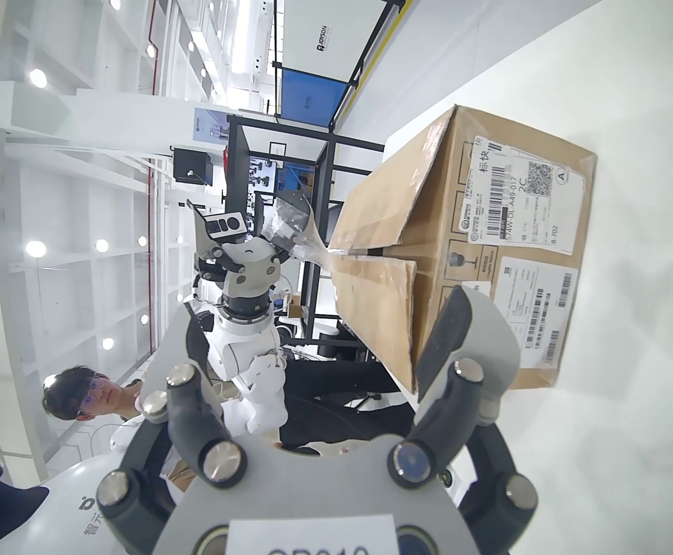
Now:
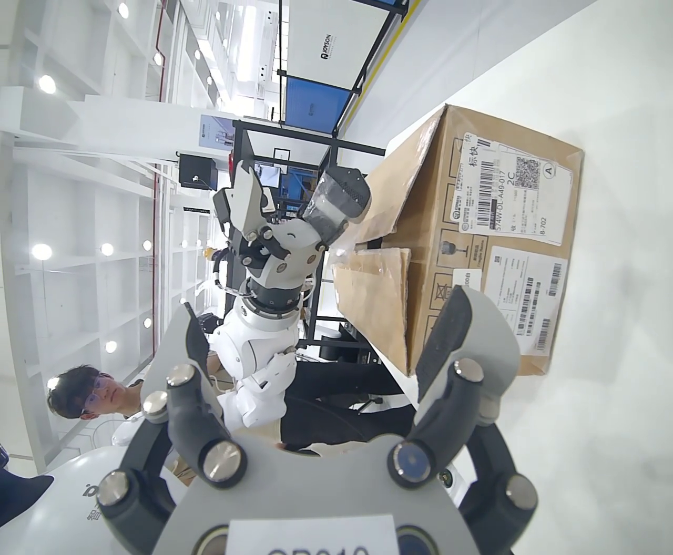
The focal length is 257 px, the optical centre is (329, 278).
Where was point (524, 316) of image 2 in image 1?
[533, 328]
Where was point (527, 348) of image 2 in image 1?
[534, 361]
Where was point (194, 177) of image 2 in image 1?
[189, 172]
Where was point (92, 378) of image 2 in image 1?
[87, 379]
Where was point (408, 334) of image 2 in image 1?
[413, 351]
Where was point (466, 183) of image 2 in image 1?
[476, 190]
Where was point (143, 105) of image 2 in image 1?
[135, 99]
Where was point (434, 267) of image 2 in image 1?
[441, 280]
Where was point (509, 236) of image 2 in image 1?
[520, 246]
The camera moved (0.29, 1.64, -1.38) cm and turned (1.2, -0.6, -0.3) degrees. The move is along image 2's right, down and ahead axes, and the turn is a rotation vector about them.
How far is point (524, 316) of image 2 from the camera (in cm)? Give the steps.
Match in image 1: (533, 328)
Lens distortion: too large to triangulate
Estimated depth ~ 24.5 cm
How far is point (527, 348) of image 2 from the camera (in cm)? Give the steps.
Match in image 1: (534, 361)
Lens distortion: too large to triangulate
Estimated depth ~ 25.0 cm
